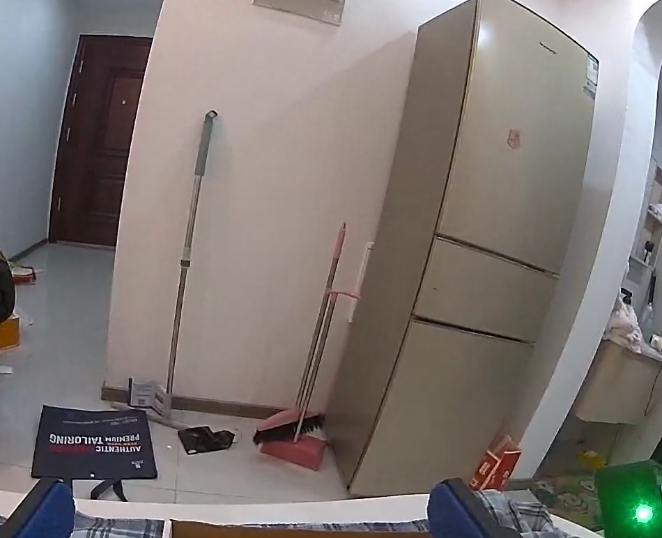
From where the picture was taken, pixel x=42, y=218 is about 334 cm away.
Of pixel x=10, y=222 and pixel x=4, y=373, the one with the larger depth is pixel x=10, y=222.
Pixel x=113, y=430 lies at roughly 133 cm from the camera.
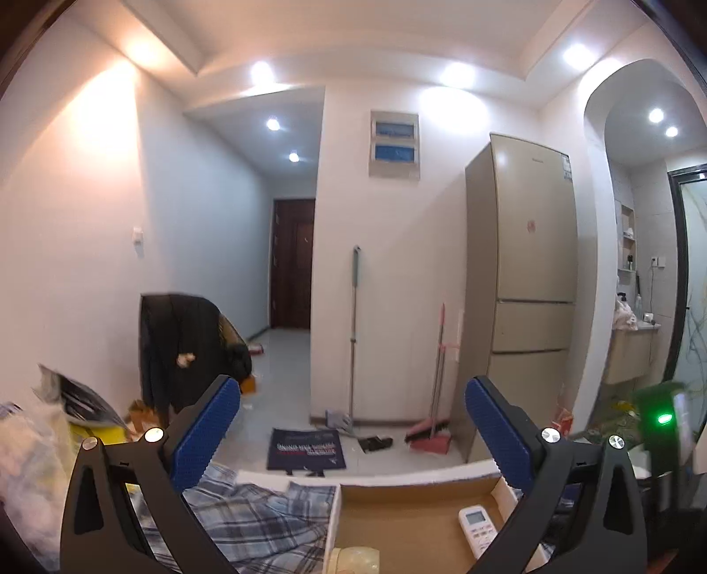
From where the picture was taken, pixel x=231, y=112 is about 175 cm away.
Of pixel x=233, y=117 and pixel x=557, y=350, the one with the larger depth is pixel x=233, y=117.
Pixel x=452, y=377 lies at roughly 160 cm from the camera.
